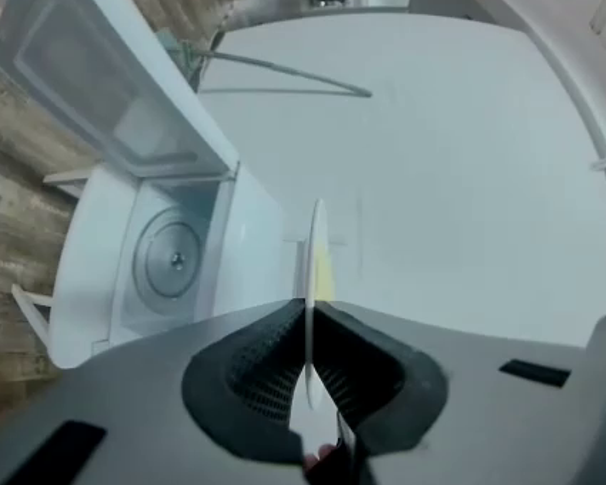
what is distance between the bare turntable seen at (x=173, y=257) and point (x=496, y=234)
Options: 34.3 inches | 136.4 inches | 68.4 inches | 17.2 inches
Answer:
34.3 inches
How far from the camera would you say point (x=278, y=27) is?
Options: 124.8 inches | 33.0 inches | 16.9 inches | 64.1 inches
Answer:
33.0 inches
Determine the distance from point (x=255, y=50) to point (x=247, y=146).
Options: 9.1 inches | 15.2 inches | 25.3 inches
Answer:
25.3 inches
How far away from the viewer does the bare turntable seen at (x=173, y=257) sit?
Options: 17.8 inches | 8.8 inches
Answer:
17.8 inches
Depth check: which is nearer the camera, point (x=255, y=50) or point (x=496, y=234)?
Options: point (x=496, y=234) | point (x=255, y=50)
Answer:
point (x=496, y=234)
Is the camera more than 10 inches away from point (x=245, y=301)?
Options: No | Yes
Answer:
Yes
